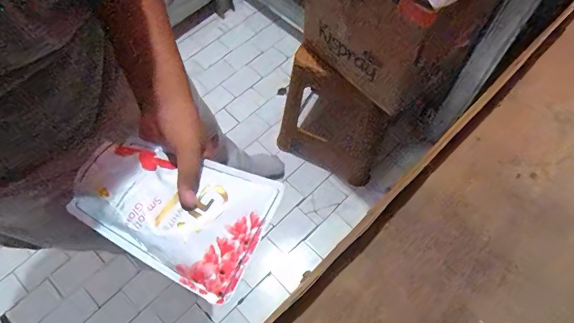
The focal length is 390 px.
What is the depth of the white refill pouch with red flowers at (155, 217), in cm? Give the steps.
Edge pixels: (84, 164), (253, 252)
Real size ≈ 19.3 cm
Apparent size = √((253 - 84)² + (252 - 164)²) = 191 px
Depth = focal length × real size / apparent size = 390 × 19.3 / 191 = 39.4 cm
